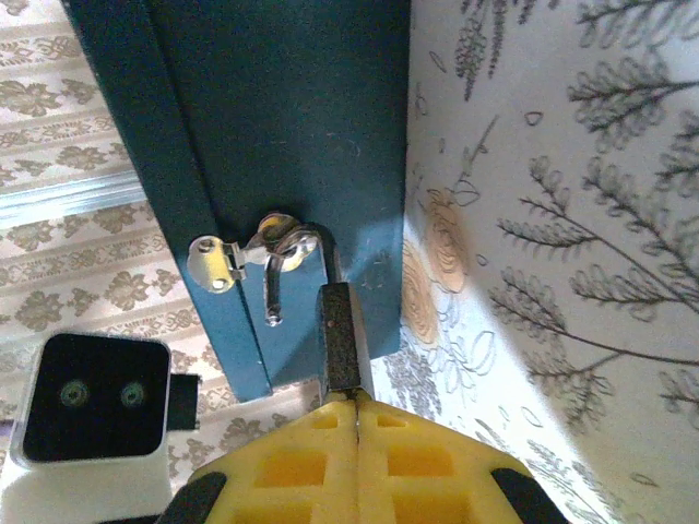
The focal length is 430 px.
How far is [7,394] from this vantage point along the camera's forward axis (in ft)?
2.132

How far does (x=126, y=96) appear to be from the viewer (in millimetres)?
98

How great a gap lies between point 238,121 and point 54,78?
0.563 m

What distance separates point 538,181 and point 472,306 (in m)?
0.046

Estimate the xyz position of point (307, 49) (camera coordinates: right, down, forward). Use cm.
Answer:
(-1.1, -5.2, 10.4)

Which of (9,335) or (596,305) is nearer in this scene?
(596,305)

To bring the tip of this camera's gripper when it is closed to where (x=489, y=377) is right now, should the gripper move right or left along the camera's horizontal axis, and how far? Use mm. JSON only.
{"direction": "right", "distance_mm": 35}

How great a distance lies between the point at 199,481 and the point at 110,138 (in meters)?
0.721

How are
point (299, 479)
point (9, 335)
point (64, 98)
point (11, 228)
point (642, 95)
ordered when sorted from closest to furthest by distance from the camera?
point (642, 95)
point (299, 479)
point (64, 98)
point (9, 335)
point (11, 228)

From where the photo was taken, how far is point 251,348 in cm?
16.0

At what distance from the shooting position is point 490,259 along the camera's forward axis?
0.316 ft

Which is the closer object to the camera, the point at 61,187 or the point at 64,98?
the point at 64,98

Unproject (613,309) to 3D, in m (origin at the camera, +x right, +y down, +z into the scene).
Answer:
(0.039, 0.007, 0.064)

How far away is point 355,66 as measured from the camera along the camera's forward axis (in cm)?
10.9

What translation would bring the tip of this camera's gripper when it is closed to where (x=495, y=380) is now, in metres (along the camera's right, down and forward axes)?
(0.035, -0.005, 0.015)

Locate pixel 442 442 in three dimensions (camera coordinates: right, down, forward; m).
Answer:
(0.015, 0.030, 0.071)

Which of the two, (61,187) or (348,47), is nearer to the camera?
(348,47)

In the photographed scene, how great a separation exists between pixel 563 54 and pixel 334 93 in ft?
0.208

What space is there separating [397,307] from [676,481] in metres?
0.117

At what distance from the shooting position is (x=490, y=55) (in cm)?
7.8

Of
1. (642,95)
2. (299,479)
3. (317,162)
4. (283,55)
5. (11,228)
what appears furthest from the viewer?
(11,228)

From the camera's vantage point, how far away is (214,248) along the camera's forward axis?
126mm

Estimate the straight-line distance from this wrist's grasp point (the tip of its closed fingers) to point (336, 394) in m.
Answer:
0.008

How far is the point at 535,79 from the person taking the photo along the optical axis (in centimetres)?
6.8

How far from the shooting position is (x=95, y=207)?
74.1 cm

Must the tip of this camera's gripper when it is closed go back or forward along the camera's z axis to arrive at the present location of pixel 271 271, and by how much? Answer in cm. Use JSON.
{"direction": "forward", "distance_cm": 3.4}

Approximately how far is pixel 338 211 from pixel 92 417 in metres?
0.108
